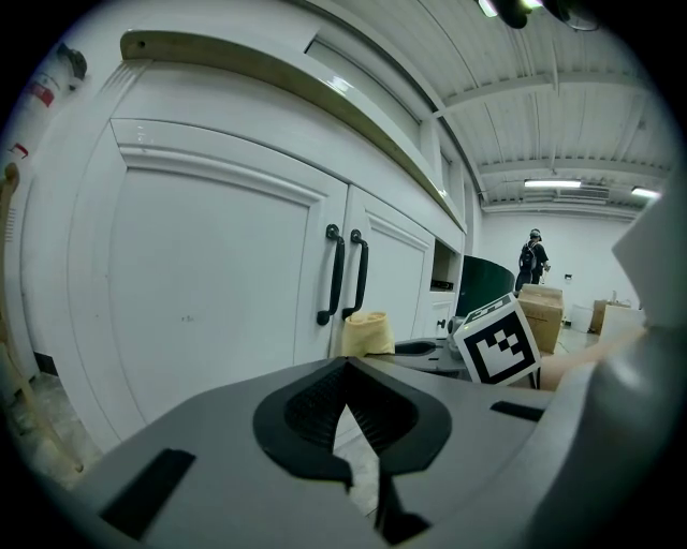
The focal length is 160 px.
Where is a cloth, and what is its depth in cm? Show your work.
Position in the image: (368, 335)
Endpoints: (342, 334), (392, 334)
Span in the image = 392 − 342 = 50 px
True span ≈ 6.4 cm
Distance = focal length × true span ÷ span in the image = 160 × 6.4 ÷ 50 = 20.5 cm
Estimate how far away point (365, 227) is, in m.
0.229
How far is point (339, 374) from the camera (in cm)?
9.4
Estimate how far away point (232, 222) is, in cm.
12.9
